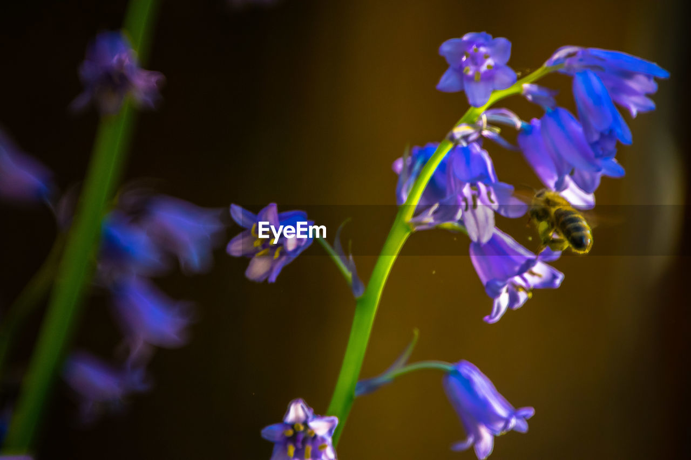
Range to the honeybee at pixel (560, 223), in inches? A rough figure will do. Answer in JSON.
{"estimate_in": 6}

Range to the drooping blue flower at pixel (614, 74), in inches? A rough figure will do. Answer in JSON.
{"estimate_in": 6}

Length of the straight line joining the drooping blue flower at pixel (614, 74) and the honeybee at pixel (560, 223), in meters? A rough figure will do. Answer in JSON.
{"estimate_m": 0.03}

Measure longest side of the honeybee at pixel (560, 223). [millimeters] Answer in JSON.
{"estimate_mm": 15}

